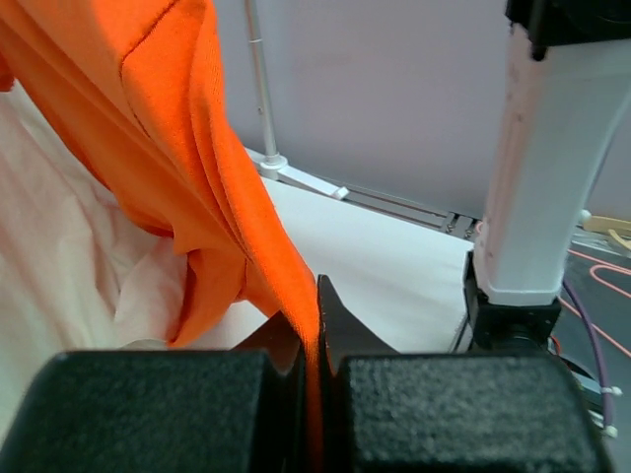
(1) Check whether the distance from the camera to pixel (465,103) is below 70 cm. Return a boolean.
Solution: true
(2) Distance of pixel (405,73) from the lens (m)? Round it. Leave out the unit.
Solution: 0.57
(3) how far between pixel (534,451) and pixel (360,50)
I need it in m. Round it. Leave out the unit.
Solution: 0.64
